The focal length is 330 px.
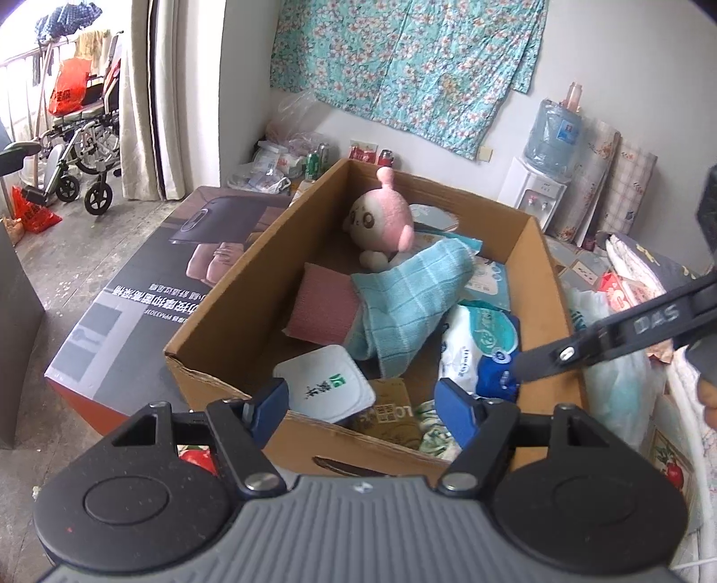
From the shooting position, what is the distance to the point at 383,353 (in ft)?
1.02

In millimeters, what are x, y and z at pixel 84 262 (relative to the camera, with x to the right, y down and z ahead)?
(-1103, -159, 995)

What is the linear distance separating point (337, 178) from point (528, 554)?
44.3 cm

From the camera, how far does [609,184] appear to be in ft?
4.98

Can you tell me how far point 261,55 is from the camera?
1.40 metres

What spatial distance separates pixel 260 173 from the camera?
1587mm

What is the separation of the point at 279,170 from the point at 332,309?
1.52m

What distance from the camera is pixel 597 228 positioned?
1689mm

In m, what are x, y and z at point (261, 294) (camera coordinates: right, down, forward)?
(-0.090, -0.007, 0.291)

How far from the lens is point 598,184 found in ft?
5.00

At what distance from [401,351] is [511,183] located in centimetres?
174.7

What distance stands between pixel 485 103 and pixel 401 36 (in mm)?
583

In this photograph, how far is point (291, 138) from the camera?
173.0 cm

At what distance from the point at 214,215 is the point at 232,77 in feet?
3.70

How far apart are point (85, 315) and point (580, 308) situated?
657 mm

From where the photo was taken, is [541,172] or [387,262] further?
[541,172]

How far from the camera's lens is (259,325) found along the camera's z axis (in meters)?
0.30

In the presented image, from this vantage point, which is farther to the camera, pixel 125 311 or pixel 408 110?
pixel 408 110

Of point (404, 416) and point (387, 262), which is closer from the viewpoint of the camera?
point (404, 416)

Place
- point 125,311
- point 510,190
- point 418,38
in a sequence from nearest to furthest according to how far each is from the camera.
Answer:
point 125,311 < point 418,38 < point 510,190

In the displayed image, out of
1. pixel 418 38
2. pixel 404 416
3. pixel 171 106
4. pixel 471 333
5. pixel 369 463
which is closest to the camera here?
pixel 369 463

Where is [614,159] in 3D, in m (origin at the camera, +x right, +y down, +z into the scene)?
(1.458, -0.829, 1.418)

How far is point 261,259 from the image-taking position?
10.90 inches
